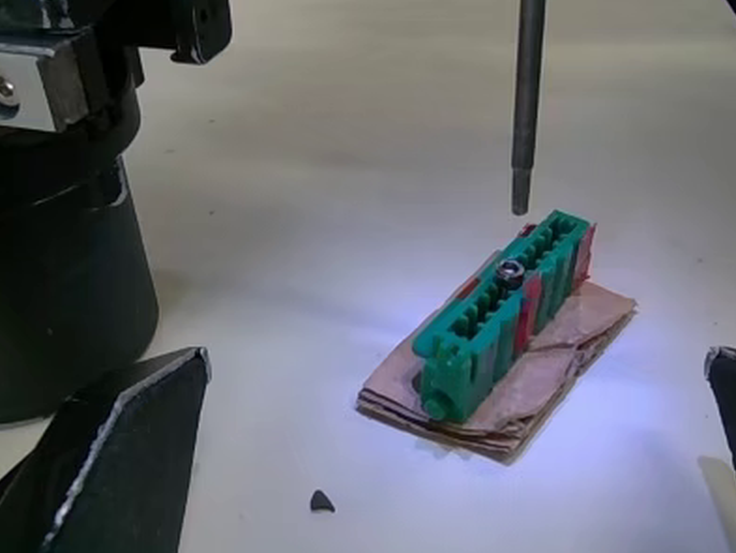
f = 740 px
[request] Please give distance of the point at (362,109) from the small green-and-tan block near (502,336).
[reply] 118 mm
[request] depth from camera for the small green-and-tan block near (502,336)
[reply] 113 mm
[request] Now find how far the point at (607,490) is from the point at (27,508).
[reply] 78 mm
[request] Need the closer of the point at (607,490) and the point at (248,358) to the camera.
[reply] the point at (607,490)
[request] The point at (725,383) — depth?
[reply] 93 mm
[request] The point at (132,107) vs the point at (27,508): is the first one nearer the camera?
[reply] no
